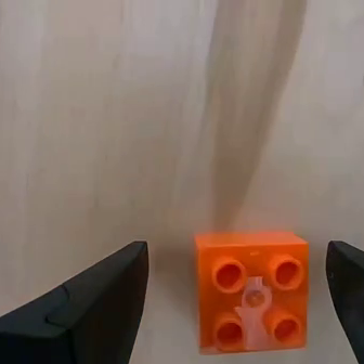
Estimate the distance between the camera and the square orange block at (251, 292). 99mm.
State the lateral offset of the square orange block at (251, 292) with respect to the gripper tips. Right by 2mm.
